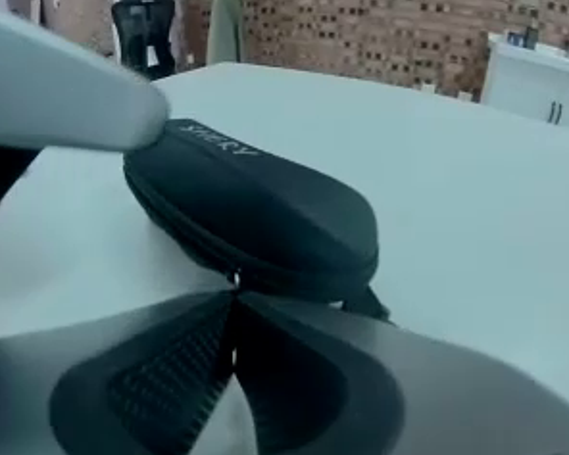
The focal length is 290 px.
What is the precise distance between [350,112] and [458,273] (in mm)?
254

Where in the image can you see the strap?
(371, 308)

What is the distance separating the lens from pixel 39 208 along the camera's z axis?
0.622 ft

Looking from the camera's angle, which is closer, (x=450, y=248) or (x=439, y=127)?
(x=450, y=248)

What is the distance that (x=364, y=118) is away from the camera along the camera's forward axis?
0.336 metres

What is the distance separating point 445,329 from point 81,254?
208 mm

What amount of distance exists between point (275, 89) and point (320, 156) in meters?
0.218

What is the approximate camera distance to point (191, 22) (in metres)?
2.279

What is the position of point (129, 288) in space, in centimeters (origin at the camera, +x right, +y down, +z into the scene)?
(-8.2, 3.7, 14.7)

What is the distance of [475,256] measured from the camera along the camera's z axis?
17.6cm

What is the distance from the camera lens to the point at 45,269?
14.7cm

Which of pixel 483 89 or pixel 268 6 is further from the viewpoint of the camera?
pixel 268 6

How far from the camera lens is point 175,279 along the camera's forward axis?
6.19 inches

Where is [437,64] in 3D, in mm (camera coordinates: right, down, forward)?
(1008, -963, 1581)

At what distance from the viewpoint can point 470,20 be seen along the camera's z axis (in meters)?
1.323

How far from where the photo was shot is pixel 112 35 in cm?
306.5

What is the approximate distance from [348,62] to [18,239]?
7.142 ft

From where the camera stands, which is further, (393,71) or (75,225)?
(393,71)
